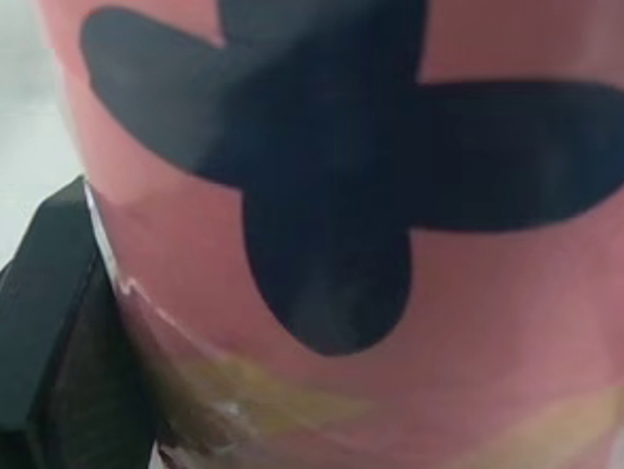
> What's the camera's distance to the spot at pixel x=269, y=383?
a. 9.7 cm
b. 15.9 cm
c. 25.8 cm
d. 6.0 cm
d
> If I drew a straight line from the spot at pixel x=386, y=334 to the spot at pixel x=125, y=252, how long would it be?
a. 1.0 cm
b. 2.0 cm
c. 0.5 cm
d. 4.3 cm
b
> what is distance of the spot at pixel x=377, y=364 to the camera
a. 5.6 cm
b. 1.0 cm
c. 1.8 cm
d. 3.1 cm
a
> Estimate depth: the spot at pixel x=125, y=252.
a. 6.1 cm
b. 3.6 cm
a
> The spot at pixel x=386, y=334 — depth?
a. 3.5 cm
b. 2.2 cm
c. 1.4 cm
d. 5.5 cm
d
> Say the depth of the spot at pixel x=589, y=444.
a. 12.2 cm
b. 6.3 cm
b
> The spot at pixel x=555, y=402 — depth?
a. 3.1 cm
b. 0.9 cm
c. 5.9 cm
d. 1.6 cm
c
